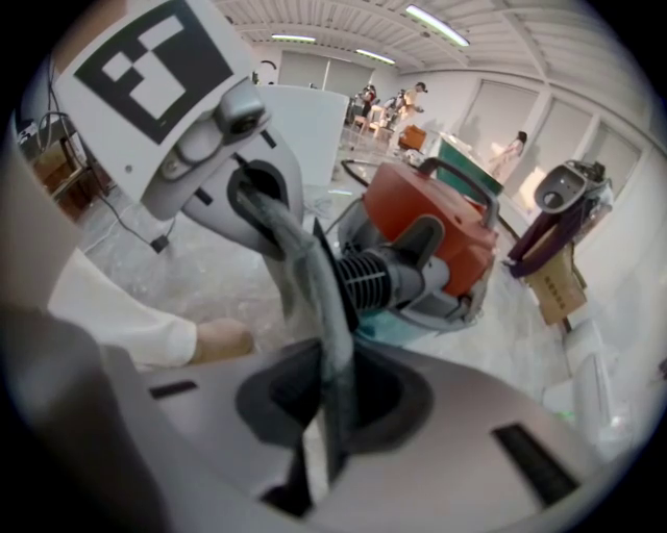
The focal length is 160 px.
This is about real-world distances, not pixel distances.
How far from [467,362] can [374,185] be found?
0.737 m

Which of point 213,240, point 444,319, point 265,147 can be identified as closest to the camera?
point 265,147

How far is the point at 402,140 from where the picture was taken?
343.5cm

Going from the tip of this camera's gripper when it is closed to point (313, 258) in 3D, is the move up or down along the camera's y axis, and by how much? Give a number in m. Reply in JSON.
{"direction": "up", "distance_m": 0.055}

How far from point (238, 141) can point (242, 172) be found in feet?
0.071

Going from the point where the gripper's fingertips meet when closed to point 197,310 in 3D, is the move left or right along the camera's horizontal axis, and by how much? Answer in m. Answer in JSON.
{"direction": "left", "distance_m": 0.436}

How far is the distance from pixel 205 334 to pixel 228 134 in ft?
1.421

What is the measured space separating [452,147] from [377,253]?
246.1 centimetres

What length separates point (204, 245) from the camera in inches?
20.95

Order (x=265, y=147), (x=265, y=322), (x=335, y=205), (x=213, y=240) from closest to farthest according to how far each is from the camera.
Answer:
(x=265, y=147)
(x=265, y=322)
(x=213, y=240)
(x=335, y=205)

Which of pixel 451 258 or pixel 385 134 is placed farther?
pixel 385 134

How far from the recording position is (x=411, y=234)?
12.1 cm

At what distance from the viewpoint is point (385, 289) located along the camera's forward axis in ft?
0.399

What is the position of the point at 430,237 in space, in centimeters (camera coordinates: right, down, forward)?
(7.4, -1.9, 11.3)

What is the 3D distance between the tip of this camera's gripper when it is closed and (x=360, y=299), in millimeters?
36

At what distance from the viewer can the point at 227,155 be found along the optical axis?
0.076 metres

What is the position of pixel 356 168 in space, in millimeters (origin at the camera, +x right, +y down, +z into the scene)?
(189, -910, 1394)

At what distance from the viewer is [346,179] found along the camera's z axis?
1149 mm

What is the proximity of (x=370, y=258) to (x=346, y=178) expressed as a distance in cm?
122.6

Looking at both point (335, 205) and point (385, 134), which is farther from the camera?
point (385, 134)

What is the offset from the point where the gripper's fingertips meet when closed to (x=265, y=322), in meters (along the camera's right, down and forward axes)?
(-0.211, 0.131, 0.325)

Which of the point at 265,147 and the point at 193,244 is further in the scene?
the point at 193,244

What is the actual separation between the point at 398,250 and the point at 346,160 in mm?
1665

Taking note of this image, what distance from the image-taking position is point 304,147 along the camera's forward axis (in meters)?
0.798

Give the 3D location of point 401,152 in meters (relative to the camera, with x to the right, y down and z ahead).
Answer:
(1.178, -2.003, 2.428)

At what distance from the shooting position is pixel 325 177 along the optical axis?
38.94 inches

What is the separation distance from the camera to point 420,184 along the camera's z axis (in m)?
0.156
